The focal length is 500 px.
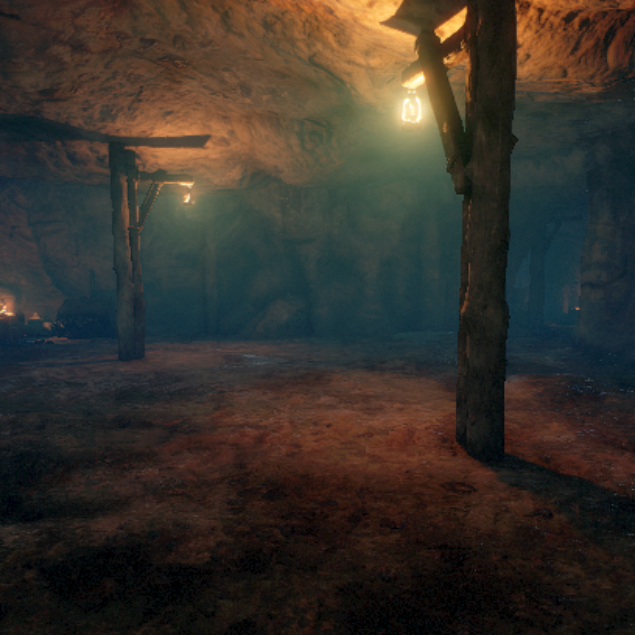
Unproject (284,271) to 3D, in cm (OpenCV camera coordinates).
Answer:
(-112, -159, 1781)

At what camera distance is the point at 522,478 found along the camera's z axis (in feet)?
13.3

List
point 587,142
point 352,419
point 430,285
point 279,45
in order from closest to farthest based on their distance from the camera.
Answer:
point 352,419, point 279,45, point 587,142, point 430,285

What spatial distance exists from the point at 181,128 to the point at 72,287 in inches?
440

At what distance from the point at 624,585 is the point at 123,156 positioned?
11549mm

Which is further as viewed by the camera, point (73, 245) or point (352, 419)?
point (73, 245)

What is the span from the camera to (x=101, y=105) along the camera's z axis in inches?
382

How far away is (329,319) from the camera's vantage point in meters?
16.9

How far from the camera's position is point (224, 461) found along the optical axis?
15.5 ft

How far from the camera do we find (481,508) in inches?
140

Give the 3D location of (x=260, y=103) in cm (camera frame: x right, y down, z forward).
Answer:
(-106, -411, 988)

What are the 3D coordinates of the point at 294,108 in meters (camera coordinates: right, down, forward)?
(-0.40, -4.06, 9.94)

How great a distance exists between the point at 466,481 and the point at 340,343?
1045cm

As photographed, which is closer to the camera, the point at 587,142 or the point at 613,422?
the point at 613,422

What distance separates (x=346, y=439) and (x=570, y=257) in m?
21.2

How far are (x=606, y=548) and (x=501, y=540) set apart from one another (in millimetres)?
621

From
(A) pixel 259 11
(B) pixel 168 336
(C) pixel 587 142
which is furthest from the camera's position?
(B) pixel 168 336

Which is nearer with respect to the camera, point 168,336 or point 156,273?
point 168,336

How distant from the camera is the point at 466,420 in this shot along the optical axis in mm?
4978

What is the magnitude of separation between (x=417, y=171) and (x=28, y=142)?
1019 cm

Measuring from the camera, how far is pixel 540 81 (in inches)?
279

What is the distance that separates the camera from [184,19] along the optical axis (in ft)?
24.1

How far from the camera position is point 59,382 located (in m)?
8.79
